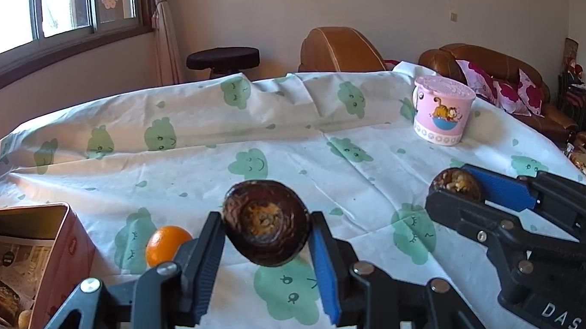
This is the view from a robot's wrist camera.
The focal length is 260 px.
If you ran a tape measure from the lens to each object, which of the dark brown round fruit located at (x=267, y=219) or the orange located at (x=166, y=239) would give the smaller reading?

the dark brown round fruit

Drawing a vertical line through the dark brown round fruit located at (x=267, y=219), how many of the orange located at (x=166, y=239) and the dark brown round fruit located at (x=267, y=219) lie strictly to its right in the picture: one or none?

none

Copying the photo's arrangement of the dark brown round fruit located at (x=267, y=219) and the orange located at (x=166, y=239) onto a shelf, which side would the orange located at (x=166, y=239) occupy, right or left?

left

